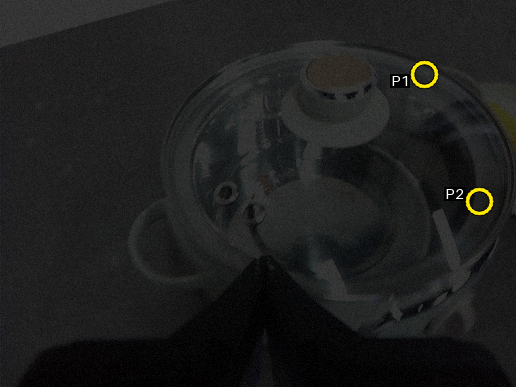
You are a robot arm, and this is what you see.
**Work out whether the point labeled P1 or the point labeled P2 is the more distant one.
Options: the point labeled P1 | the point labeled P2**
the point labeled P1

